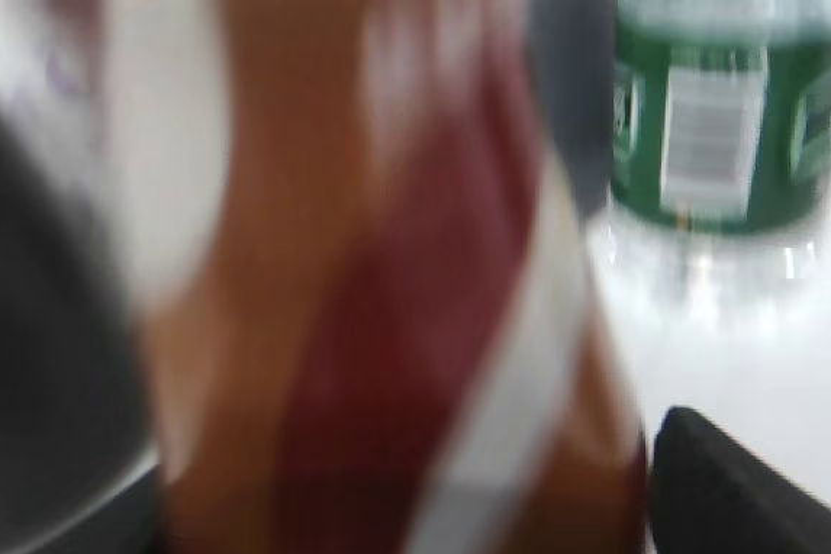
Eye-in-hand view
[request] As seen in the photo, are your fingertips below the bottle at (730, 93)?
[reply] yes
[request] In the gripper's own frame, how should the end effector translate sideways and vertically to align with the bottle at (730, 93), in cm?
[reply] right by 6.1 cm; up by 5.4 cm
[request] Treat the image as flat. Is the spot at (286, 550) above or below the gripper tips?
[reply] below
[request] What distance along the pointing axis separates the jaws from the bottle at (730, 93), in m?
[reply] 0.062 m
